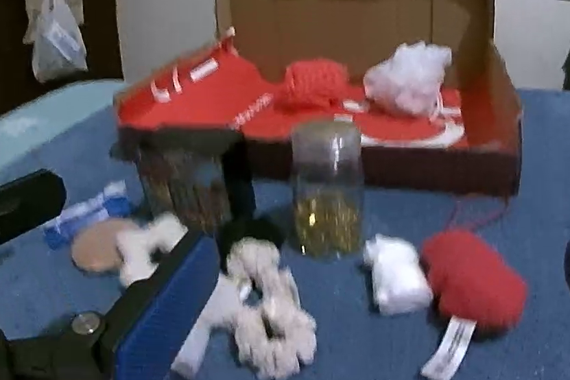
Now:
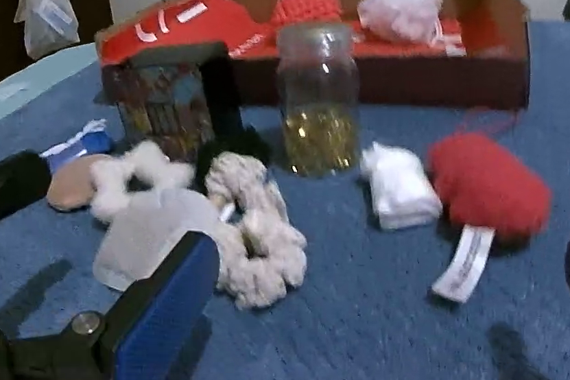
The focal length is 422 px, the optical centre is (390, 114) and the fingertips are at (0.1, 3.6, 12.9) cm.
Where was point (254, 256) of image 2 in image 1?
[272, 337]
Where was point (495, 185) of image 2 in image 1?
[479, 283]
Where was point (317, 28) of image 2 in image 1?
[328, 130]
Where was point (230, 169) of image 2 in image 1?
[248, 253]
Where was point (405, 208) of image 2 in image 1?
[401, 299]
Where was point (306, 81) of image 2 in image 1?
[317, 176]
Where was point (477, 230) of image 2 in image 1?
[461, 322]
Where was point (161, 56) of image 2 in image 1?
[182, 137]
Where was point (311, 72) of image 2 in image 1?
[322, 170]
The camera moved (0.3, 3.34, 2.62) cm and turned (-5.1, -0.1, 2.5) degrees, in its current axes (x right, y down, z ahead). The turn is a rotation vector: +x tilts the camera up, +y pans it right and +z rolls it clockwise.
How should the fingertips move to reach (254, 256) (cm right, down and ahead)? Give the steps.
Match in image 1: (272, 337)
Lens distortion: too large to triangulate
Estimated depth ≈ 15.3 cm
Right of the camera ≈ -5.3 cm
Down from the camera ≈ 5.6 cm
Offset = (right, down, depth) − fingertips = (-5.3, 5.6, 15.3) − (0.1, 3.6, 12.9) = (-5.4, 2.0, 2.4) cm
Would the fingertips close on that exact spot? no
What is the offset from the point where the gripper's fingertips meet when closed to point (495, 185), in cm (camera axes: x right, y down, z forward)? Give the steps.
Match in image 1: (479, 283)
Lens distortion: too large to triangulate
Estimated depth ≈ 16.8 cm
Right of the camera = (x − centre x) × depth ÷ focal length = (495 − 390) × 16.8 ÷ 422 = 4.2 cm
Down from the camera = (y − centre y) × depth ÷ focal length = (185 − 114) × 16.8 ÷ 422 = 2.8 cm
Offset = (right, down, depth) − fingertips = (4.2, 2.8, 16.8) − (0.1, 3.6, 12.9) = (4.1, -0.8, 3.9) cm
Would the fingertips close on that exact spot? no
